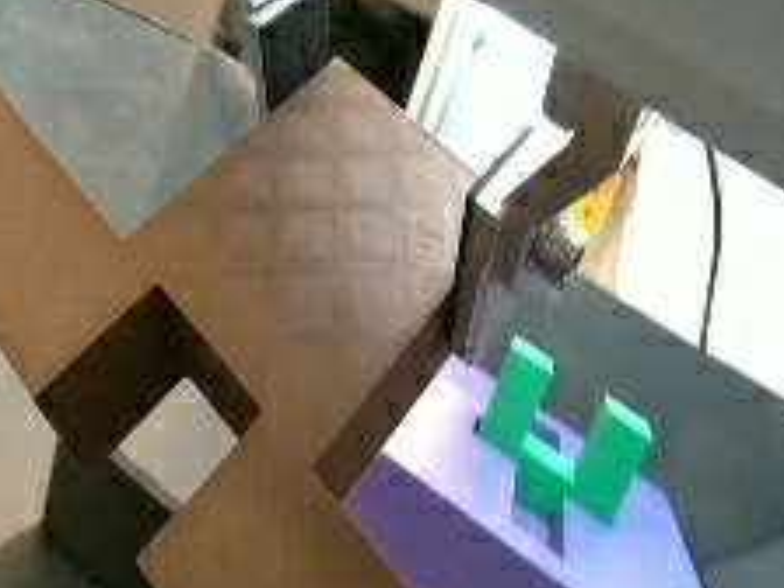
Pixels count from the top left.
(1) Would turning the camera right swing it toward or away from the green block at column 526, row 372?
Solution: toward
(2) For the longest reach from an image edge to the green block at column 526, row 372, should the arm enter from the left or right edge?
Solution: left
